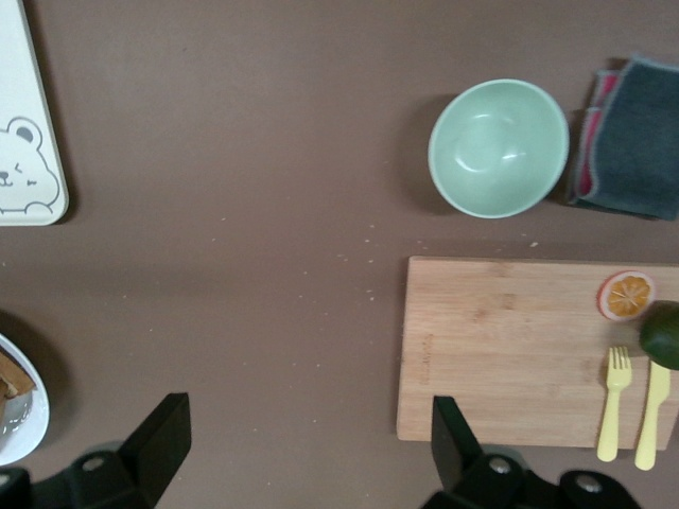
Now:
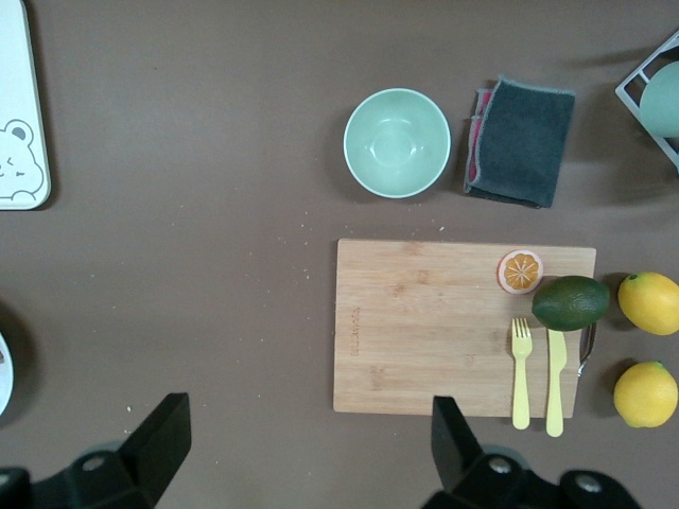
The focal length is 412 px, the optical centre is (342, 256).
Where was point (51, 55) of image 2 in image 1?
[53, 34]
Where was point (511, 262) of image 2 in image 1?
[618, 286]
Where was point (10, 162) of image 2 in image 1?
[18, 169]
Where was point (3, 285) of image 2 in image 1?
[27, 306]
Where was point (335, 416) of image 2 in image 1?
[399, 444]
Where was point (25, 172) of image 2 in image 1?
[38, 180]
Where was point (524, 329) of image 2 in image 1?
[624, 359]
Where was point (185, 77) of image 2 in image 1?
[221, 60]
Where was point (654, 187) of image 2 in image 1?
out of view
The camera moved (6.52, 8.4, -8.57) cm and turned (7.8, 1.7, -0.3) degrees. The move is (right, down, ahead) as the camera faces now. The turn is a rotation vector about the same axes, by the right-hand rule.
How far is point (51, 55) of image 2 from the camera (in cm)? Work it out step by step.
Same point in image 1: (53, 34)
Lens distortion: small
With the camera's turn undone = (53, 34) rotated by (-7.8, -1.7, 0.3) degrees = (54, 97)
Parallax in y = 97 - 55 = 42 px
Pixels from centre = 97 - 256 = -159 px
Depth = (focal length * move down - pixels from centre * move ahead) / parallax = (412 * 8.4 - (-159) * (-8.57)) / 42 = (3460.8 - 1362.63) / 42 = 2098.17 / 42 = 50.0 cm
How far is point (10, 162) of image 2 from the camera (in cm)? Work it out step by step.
Same point in image 1: (18, 169)
Lens distortion: small
With the camera's turn undone = (18, 169) rotated by (-7.8, -1.7, 0.3) degrees = (5, 223)
Parallax in y = 223 - 162 = 61 px
Pixels from centre = 223 - 256 = -33 px
Depth = (focal length * move down - pixels from centre * move ahead) / parallax = (412 * 8.4 - (-33) * (-8.57)) / 61 = (3460.8 - 282.81) / 61 = 3177.99 / 61 = 52.1 cm
